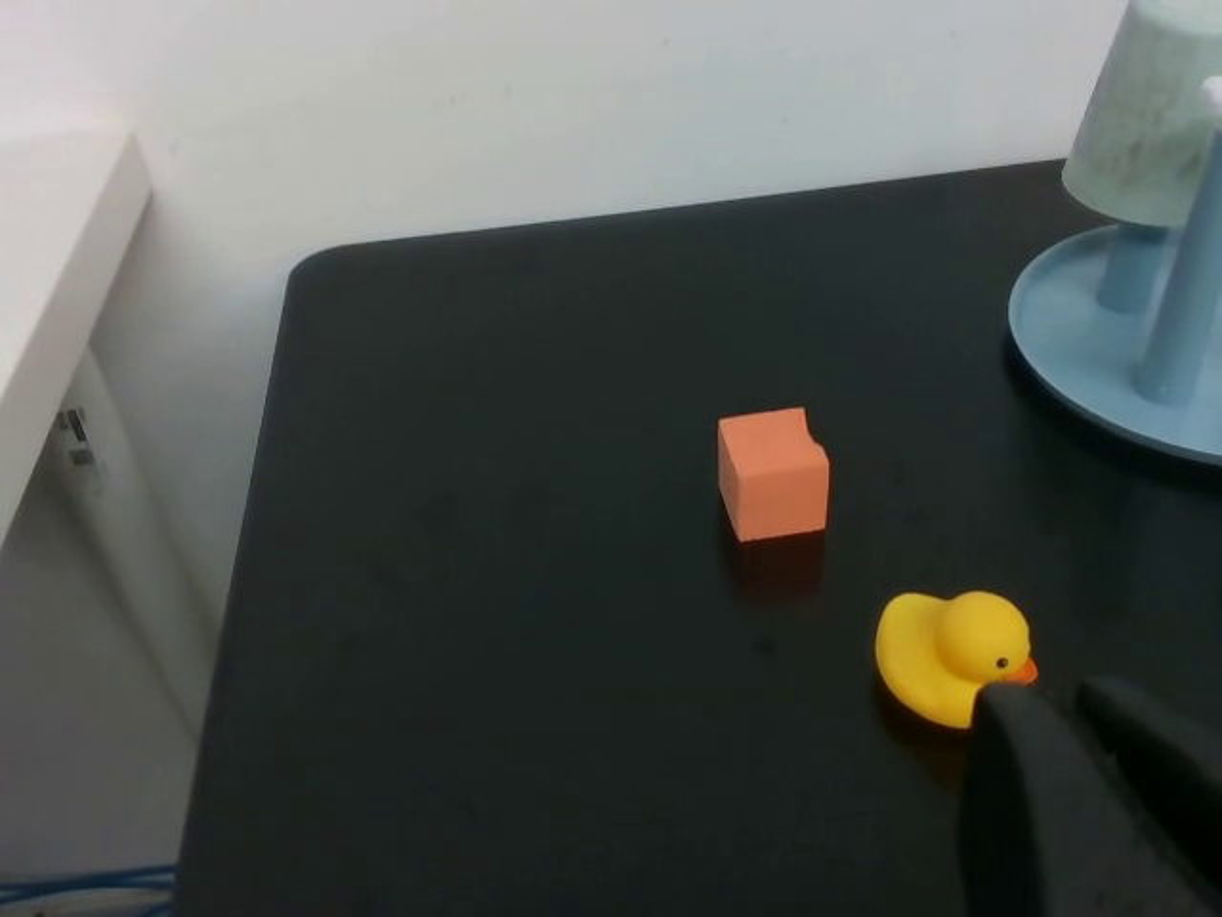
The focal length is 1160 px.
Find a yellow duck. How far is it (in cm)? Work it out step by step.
Pixel: (940, 648)
Edge pixels: (877, 662), (1030, 658)
Apparent size = sqrt((1030 - 877)^2 + (662 - 658)^2) = 153 px
Physical size: about 5.2 cm
Distance from the camera = focal length * physical size / apparent size = 1160 * 5.2 / 153 = 39.4 cm
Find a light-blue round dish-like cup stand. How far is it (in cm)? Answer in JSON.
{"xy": [1114, 325], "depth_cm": 59.6}
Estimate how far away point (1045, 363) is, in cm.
57.0
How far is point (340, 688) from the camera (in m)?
0.449
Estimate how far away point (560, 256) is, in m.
0.699
